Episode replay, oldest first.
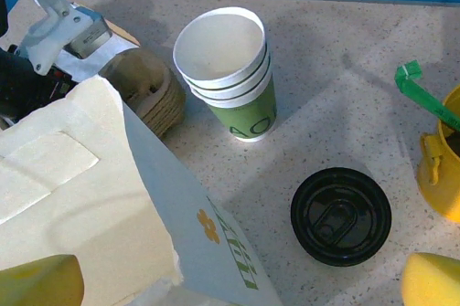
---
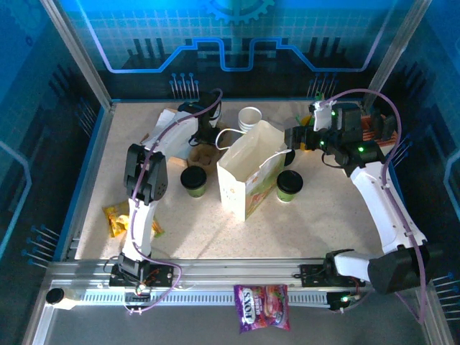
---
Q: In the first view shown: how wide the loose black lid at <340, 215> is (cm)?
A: 9
